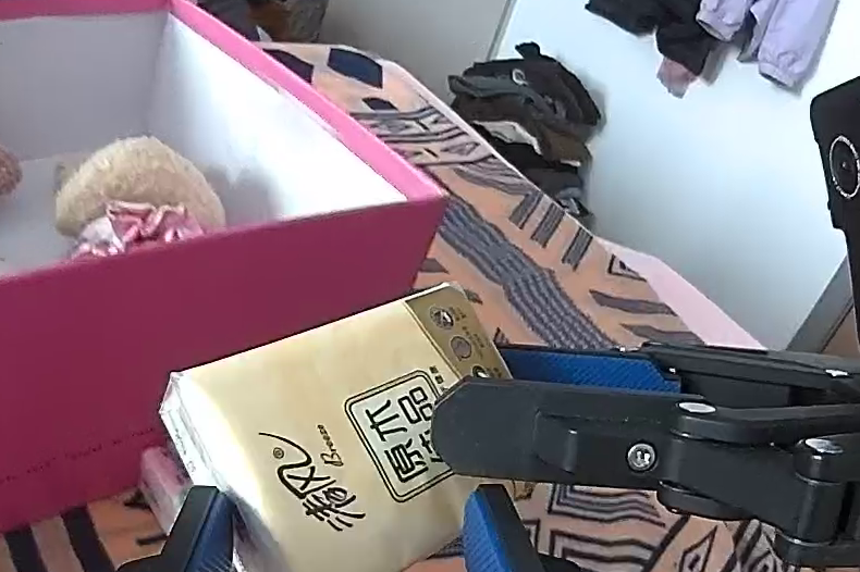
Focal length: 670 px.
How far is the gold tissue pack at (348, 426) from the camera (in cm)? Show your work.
Actual span: about 5.1 cm
Opposite edges: (301, 333), (418, 561)
Apparent span = sqrt((418 - 301)^2 + (561 - 333)^2) = 256 px
Depth = focal length * actual span / apparent span = 670 * 5.1 / 256 = 13.3 cm
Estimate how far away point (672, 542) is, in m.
0.282
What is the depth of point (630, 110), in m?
1.543
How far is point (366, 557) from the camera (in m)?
0.118
